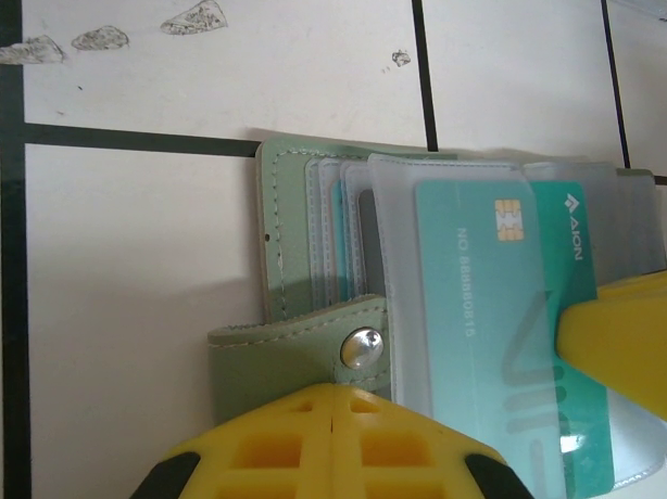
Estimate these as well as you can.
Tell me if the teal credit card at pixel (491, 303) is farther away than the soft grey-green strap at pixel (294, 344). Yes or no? yes
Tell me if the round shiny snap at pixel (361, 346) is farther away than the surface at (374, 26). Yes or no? no
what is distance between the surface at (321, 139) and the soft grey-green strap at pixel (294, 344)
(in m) 0.05 m
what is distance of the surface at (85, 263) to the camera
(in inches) 3 in
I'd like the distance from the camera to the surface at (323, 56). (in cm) 11 cm
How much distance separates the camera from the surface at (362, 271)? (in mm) 98 mm
